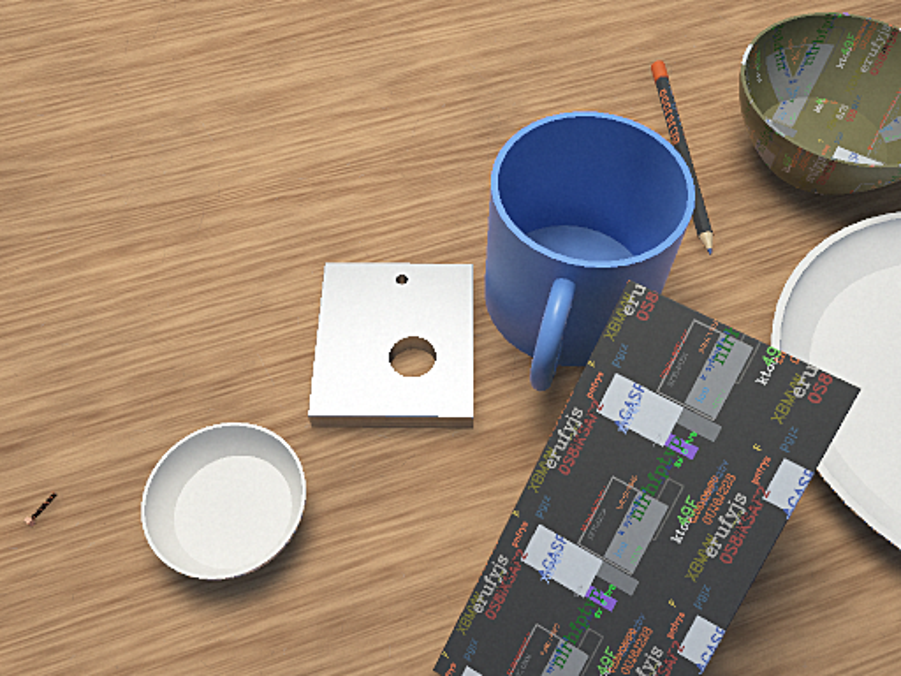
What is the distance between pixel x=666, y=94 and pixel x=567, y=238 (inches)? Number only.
5.0
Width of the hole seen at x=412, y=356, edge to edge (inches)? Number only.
0.9
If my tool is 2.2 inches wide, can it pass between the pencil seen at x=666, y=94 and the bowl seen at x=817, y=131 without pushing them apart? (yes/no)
no
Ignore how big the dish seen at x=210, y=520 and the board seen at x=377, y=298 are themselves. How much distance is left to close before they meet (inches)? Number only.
0.8
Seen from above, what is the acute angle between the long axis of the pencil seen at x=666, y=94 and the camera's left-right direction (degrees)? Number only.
86
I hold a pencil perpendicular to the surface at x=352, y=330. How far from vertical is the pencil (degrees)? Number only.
0
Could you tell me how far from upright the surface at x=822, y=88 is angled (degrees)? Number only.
37
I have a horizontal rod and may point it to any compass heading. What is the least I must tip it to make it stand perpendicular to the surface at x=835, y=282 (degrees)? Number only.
62
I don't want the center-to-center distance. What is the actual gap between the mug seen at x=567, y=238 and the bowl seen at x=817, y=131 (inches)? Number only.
3.1
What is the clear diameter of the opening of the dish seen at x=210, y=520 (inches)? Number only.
2.7
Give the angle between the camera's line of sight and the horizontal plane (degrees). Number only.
59
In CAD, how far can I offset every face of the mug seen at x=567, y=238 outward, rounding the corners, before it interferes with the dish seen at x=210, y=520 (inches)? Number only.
4.2
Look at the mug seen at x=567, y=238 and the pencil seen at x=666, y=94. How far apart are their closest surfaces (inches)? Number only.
1.4
